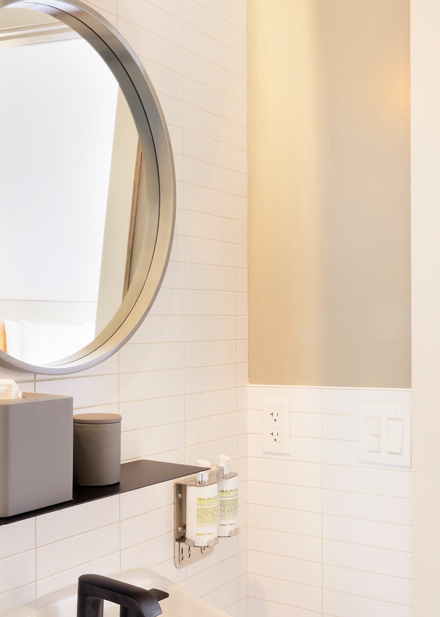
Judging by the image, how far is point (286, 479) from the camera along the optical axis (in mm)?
1498

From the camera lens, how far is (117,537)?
3.81ft

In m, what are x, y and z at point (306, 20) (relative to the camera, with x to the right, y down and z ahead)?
(0.19, -0.63, 1.50)

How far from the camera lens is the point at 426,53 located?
132 centimetres

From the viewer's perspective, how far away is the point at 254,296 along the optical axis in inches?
61.6

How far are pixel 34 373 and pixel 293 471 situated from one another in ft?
2.38

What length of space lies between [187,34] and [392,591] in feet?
3.99

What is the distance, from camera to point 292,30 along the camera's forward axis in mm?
1527

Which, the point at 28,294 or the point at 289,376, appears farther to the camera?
the point at 289,376

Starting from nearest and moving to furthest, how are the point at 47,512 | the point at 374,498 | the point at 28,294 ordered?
the point at 47,512
the point at 28,294
the point at 374,498

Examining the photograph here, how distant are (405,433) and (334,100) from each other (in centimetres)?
72

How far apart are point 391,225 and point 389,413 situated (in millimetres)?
383

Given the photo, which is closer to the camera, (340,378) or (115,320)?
(115,320)

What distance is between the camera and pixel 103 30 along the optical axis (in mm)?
1123

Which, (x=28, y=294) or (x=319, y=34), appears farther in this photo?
(x=319, y=34)

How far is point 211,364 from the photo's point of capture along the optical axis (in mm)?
1430

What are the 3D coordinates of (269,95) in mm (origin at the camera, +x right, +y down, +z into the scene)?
(113, -491, 1566)

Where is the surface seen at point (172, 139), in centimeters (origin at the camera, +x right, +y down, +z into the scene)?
(-10, -34, 134)

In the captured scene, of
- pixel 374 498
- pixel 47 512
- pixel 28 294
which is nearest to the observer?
pixel 47 512

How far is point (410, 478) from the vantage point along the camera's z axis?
1.32 m

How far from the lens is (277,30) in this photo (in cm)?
155

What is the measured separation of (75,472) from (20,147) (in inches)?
19.5

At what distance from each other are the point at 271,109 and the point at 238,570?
41.9 inches
